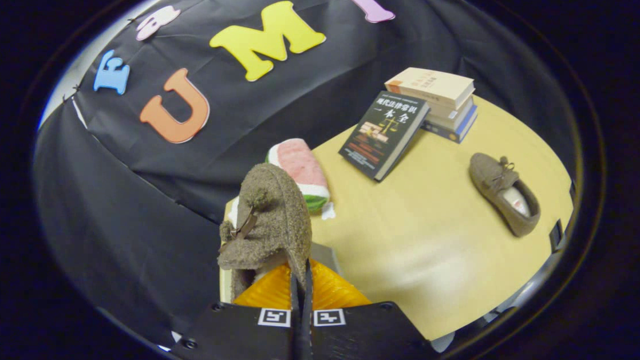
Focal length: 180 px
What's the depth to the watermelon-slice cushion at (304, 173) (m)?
roughly 0.458 meters
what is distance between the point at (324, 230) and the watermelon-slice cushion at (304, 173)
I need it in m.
roughly 0.175 meters
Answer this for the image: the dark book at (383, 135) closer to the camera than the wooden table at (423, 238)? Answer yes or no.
no
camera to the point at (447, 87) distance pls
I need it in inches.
roughly 13.9 inches
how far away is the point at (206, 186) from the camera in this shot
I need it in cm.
roughly 78.9 centimeters
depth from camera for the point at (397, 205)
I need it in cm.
roughly 40.0 centimeters
